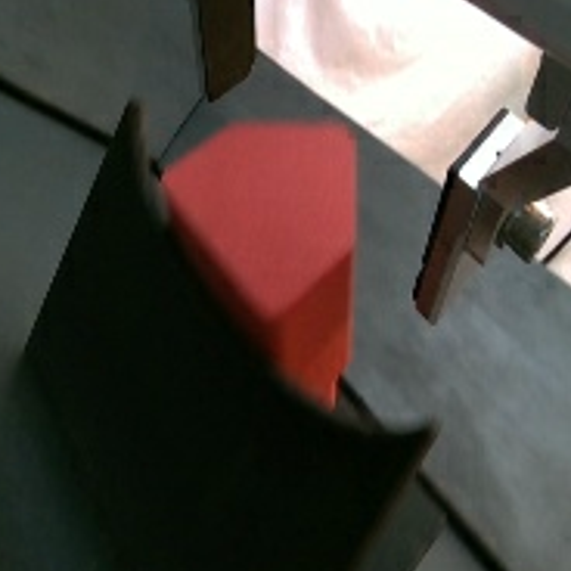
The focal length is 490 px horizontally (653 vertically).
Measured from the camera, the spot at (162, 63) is 50 centimeters away.
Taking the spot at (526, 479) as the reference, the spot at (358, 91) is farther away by 30 centimeters.
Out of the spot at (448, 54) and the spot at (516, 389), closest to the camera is the spot at (516, 389).
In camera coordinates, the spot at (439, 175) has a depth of 54 centimeters.
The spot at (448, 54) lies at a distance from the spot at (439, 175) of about 11 centimeters.
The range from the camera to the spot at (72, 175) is 33 centimeters.
